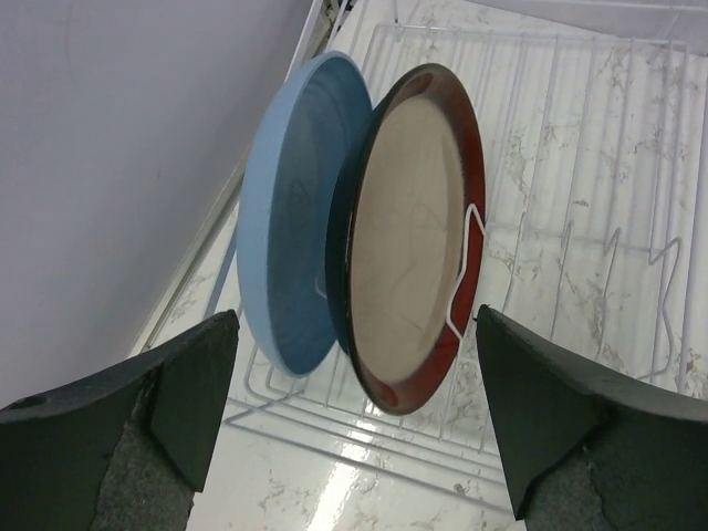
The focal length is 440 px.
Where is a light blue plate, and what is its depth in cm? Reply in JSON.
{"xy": [318, 113], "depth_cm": 28.1}
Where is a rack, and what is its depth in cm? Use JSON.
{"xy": [591, 127], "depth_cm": 38.0}
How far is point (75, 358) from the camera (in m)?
0.391
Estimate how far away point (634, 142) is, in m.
0.369
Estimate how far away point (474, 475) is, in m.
0.321
